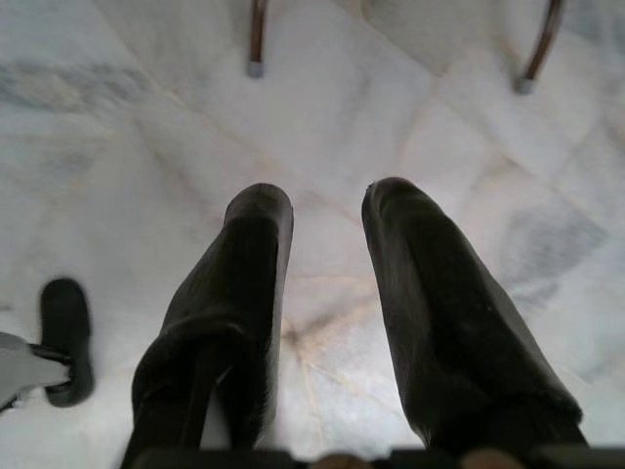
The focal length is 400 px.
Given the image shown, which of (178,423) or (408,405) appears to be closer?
(178,423)

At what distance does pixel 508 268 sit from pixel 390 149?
0.293 m

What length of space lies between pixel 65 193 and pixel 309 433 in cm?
54.0

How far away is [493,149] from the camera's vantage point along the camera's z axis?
0.675 m

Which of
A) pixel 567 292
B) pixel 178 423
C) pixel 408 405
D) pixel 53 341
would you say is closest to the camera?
pixel 178 423

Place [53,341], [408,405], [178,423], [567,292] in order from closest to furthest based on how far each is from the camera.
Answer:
[178,423] < [408,405] < [53,341] < [567,292]

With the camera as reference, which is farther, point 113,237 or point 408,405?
point 113,237

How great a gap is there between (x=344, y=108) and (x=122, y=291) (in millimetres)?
459

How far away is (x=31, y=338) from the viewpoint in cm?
58.9

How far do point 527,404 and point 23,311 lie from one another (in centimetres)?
71.3

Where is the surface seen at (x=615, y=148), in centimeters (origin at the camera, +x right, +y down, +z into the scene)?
(56.1, -14.7, 71.8)

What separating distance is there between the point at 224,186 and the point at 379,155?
0.852ft

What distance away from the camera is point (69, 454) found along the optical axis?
58.9cm

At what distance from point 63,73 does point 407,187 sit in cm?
69.6

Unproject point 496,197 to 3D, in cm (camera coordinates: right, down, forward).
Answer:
(31.9, -5.2, 67.4)

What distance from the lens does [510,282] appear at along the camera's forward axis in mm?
677

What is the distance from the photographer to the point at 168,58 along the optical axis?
62.5cm

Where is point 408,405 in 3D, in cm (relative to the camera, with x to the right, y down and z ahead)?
(2.3, 4.2, 9.1)

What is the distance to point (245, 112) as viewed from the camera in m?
0.632

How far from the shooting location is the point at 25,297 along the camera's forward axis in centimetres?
59.0

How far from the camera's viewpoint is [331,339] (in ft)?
2.101

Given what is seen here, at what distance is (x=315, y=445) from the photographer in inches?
24.93

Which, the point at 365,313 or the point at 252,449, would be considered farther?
the point at 365,313
